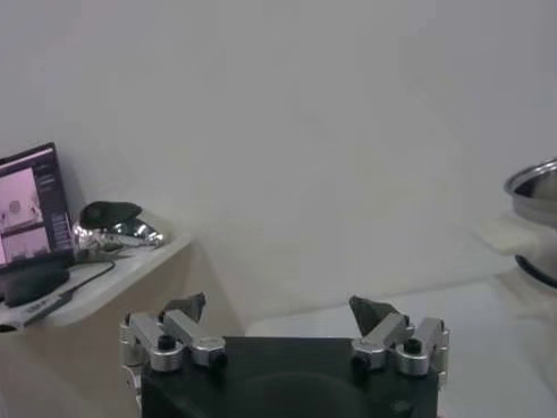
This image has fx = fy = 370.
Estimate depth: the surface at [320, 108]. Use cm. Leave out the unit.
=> 68.3
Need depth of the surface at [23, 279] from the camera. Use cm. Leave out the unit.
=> 55.0
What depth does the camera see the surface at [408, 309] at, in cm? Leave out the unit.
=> 64.2
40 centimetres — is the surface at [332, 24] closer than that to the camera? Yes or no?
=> no
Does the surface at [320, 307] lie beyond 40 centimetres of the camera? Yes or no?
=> yes
